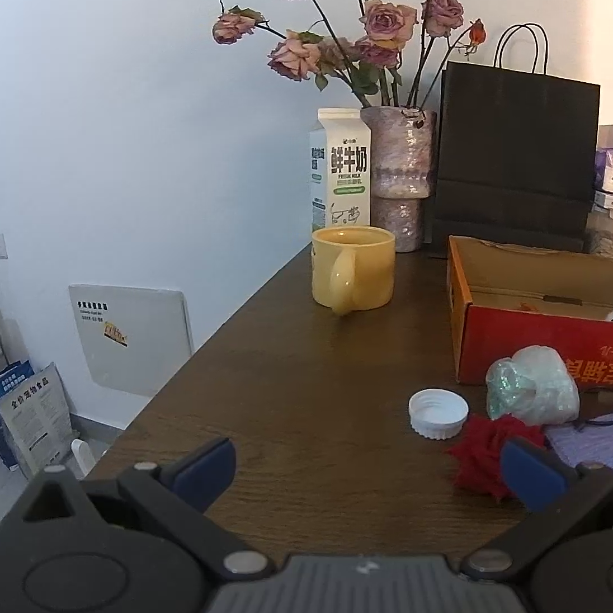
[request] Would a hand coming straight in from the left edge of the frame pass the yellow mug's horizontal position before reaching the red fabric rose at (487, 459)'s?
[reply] yes
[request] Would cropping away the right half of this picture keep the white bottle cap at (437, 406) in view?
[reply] no
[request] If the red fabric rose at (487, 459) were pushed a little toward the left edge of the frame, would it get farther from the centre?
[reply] no
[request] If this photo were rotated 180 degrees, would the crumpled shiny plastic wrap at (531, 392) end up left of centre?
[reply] yes
